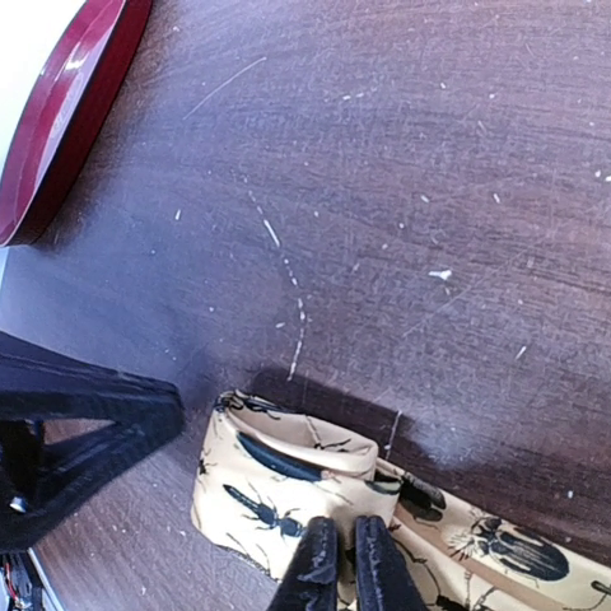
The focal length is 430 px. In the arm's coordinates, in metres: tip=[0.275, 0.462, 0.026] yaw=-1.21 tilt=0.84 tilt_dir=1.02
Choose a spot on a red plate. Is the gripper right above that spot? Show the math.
Red plate: at (102, 57)
Going straight down, the gripper lands at: (345, 535)
Error right in the picture: about -0.178 m
Error up in the picture: about 0.250 m
Picture right, in the arm's axes = (cos(yaw), sin(yaw)) = (cos(-1.21), sin(-1.21)) = (0.353, -0.936)
Picture up, in the arm's axes = (-sin(yaw), cos(yaw)) = (0.936, 0.353)
Move = error right * picture right + error up * picture up = -0.178 * (0.353, -0.936) + 0.250 * (0.936, 0.353) = (0.171, 0.255) m
Target = tip + move = (0.275, 0.462) + (0.171, 0.255) = (0.446, 0.717) m
Length of the move = sqrt(0.171^2 + 0.255^2) = 0.307 m
Lined up (within 0.02 m)? 0.307 >= 0.02, so no
